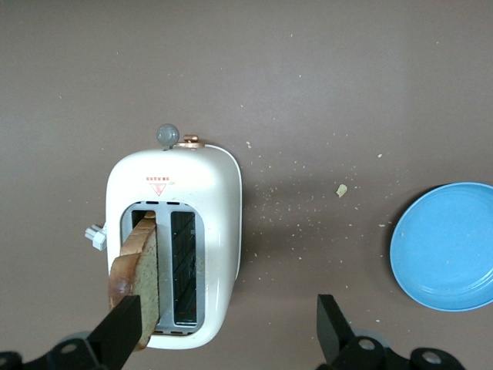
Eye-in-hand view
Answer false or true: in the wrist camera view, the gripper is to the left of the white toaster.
False.
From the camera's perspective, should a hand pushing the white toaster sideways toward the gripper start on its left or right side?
Left.
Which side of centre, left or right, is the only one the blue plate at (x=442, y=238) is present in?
Right.
